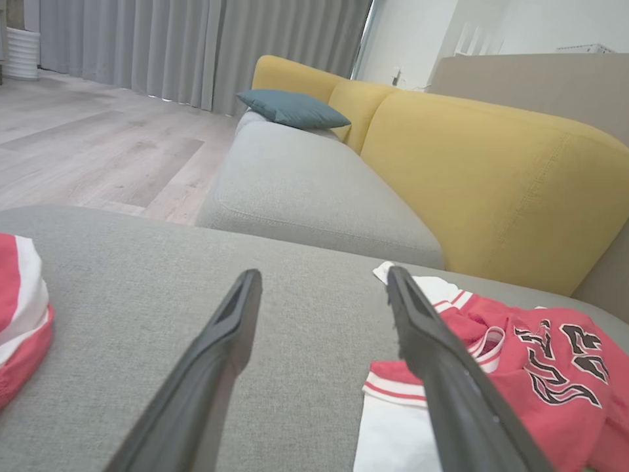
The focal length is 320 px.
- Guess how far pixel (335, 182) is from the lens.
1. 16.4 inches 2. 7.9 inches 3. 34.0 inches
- 3
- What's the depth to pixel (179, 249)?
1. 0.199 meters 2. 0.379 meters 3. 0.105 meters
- 2
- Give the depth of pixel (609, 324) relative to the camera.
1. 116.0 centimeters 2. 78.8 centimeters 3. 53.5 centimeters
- 3
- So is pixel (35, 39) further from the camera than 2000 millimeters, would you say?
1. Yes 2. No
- 1
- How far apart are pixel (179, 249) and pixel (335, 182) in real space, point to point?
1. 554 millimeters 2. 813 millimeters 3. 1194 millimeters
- 1
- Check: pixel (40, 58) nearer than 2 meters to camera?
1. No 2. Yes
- 1
